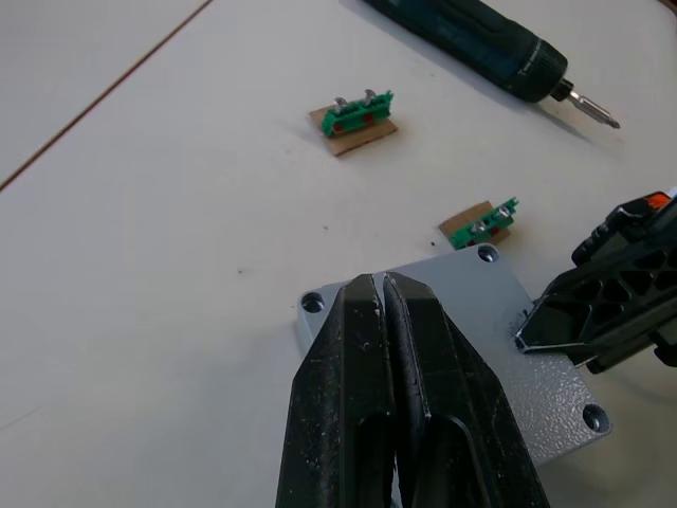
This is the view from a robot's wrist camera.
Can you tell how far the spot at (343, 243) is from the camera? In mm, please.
214 millimetres.

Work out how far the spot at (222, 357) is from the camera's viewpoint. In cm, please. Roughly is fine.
17 centimetres.

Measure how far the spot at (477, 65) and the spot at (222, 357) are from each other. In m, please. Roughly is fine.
0.27 metres.

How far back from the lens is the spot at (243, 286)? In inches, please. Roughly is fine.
7 inches.

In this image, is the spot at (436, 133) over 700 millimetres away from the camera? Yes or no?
No.

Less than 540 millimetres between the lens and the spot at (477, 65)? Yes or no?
Yes.

